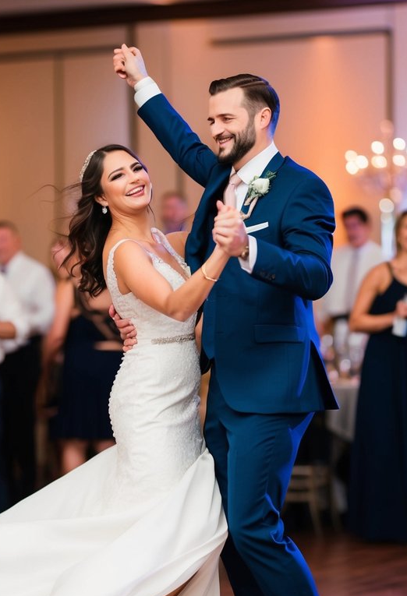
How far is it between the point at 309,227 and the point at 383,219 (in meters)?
6.53

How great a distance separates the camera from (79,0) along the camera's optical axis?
964cm

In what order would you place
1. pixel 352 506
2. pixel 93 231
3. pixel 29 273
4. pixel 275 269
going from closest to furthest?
pixel 275 269, pixel 93 231, pixel 352 506, pixel 29 273

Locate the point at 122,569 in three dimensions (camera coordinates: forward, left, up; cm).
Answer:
(310, 19, -63)

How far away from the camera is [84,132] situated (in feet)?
33.7

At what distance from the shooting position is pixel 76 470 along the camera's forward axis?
3565 mm

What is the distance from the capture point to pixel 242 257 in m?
2.99

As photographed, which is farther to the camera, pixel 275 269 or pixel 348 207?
pixel 348 207

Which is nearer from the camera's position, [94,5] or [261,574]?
[261,574]

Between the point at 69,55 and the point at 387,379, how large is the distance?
4.55 metres

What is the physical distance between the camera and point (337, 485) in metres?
7.71

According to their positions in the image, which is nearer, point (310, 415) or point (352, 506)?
point (310, 415)

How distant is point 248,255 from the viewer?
2.97m

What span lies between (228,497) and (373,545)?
12.2 ft

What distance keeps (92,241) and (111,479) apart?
64 cm

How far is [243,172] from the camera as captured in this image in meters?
3.33

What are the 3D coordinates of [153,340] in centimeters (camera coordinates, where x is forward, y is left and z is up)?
(345, 13, -11)

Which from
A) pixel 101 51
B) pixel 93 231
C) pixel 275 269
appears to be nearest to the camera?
pixel 275 269

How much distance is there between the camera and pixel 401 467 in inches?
270

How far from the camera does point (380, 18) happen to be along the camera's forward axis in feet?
31.3

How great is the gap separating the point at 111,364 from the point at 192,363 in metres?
3.48

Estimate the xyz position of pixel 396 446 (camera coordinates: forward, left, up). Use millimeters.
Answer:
(6875, -991, -765)

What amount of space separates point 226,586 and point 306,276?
3.01 m
